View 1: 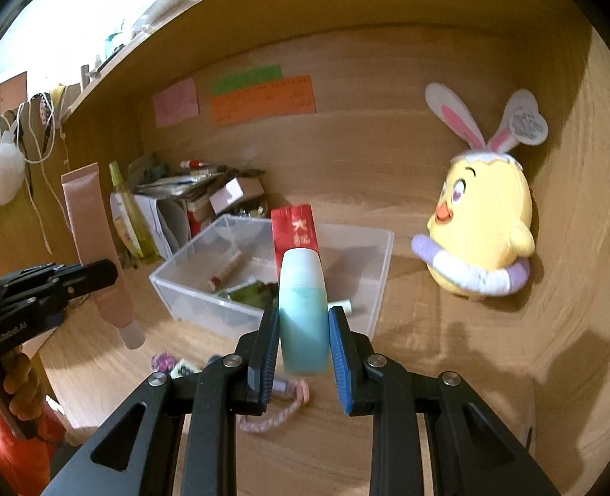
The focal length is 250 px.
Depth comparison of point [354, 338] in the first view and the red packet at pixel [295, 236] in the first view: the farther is the red packet at pixel [295, 236] in the first view.
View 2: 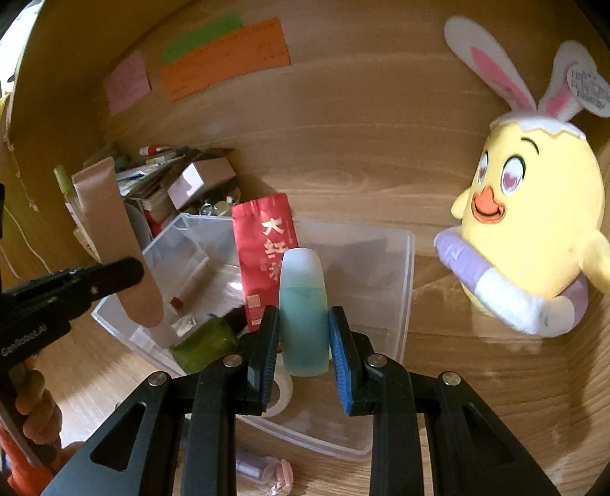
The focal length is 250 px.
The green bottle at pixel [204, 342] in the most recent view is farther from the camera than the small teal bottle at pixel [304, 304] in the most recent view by 5.4 centimetres.
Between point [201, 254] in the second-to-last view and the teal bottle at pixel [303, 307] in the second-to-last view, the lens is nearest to the teal bottle at pixel [303, 307] in the second-to-last view.
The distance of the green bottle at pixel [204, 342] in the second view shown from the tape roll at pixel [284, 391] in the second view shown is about 7.5 centimetres.
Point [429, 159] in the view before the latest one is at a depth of 32.2 centimetres.
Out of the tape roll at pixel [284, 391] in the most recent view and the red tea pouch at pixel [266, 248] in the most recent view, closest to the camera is the tape roll.
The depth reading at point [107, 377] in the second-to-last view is 21.2 centimetres.
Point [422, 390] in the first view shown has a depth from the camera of 6.5 centimetres.
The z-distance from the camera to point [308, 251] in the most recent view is 14.6 centimetres.
